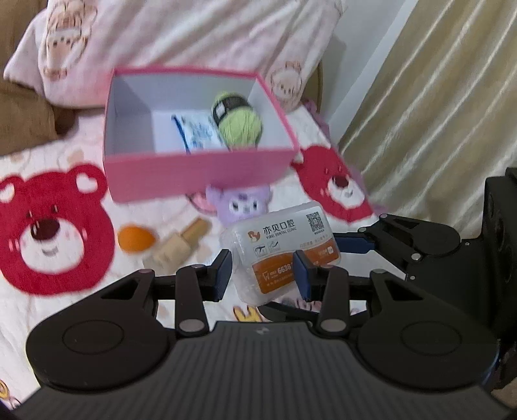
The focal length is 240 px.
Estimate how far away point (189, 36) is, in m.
0.334
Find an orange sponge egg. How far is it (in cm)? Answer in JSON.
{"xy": [133, 238], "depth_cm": 28.5}
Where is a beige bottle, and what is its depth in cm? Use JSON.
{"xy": [169, 256], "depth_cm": 29.6}
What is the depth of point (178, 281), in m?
0.090
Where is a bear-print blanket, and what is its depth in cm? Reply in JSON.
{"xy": [61, 220], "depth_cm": 27.0}
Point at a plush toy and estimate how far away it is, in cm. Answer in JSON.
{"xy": [245, 203], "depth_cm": 36.7}
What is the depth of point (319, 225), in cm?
17.5
